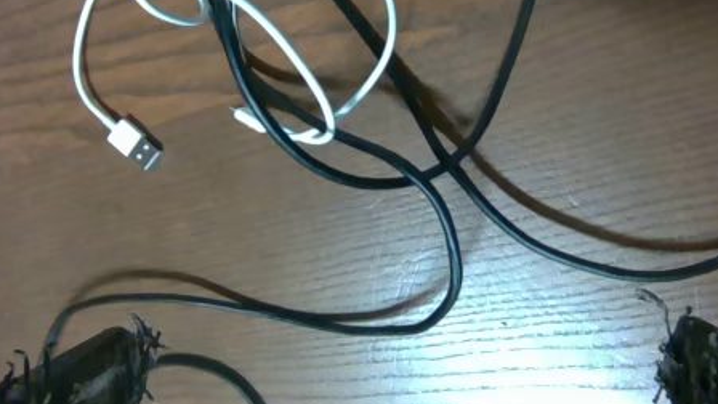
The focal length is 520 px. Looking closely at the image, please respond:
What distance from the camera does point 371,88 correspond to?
0.22m

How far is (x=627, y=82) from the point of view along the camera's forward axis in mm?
191

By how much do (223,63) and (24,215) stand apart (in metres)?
0.16

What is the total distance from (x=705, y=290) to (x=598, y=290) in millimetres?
40

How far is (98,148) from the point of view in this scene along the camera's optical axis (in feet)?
0.92

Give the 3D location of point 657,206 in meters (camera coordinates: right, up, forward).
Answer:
(0.118, -0.002, 0.197)

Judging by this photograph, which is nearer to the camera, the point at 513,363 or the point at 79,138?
the point at 513,363

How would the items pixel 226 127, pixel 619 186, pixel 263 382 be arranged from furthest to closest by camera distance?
1. pixel 263 382
2. pixel 226 127
3. pixel 619 186

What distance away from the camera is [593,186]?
203 millimetres

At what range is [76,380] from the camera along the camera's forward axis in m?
0.08

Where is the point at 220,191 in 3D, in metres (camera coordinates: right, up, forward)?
(-0.068, 0.005, 0.261)

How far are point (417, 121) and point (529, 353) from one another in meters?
0.11

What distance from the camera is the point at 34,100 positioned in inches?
11.29

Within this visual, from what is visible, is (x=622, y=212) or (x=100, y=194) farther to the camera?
(x=100, y=194)

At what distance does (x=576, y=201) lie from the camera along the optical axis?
0.677 feet

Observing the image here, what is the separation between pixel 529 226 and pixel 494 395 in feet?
0.27

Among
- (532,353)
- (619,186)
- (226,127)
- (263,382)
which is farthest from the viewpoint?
(263,382)

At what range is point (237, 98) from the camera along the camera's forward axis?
247mm

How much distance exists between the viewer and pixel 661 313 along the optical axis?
0.672ft

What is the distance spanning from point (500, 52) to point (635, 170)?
71 mm

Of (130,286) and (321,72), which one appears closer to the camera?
(321,72)

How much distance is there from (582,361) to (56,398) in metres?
0.20

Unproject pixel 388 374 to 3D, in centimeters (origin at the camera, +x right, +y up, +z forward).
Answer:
(1.5, -8.3, 25.2)
